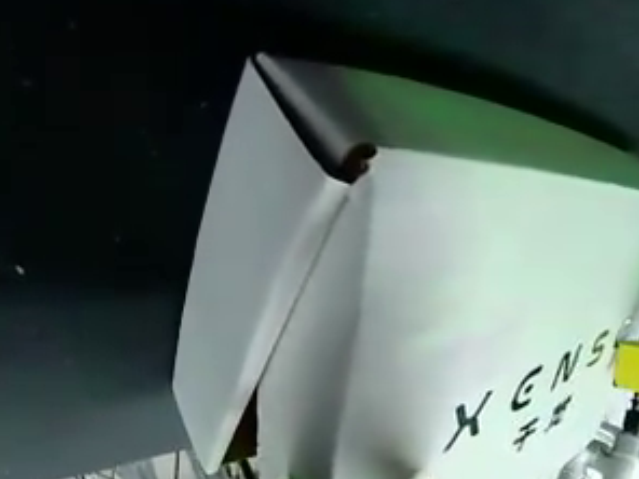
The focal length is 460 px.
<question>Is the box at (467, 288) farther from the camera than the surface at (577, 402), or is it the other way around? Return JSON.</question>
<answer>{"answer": "surface at (577, 402)"}</answer>
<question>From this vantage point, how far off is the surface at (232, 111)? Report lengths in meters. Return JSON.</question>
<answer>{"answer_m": 0.097}</answer>
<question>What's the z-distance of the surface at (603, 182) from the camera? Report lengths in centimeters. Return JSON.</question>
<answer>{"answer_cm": 10.9}</answer>
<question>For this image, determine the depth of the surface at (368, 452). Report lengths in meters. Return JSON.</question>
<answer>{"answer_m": 0.090}</answer>
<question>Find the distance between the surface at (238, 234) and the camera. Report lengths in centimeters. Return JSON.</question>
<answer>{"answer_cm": 9.7}</answer>
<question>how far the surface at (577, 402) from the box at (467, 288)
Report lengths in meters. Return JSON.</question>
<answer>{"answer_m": 0.123}</answer>
